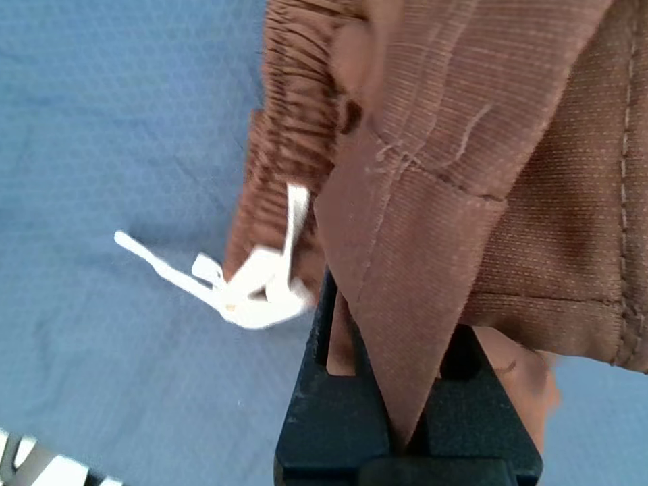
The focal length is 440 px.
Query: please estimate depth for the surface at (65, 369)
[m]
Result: 0.263 meters
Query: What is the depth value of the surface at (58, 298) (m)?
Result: 0.255 meters
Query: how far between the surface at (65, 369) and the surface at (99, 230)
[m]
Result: 0.090 meters
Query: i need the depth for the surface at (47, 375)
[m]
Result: 0.266 meters
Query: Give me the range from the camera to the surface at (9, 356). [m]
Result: 0.265 meters
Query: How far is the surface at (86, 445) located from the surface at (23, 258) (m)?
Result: 0.124 meters
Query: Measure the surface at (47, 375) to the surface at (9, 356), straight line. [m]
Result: 0.026 meters
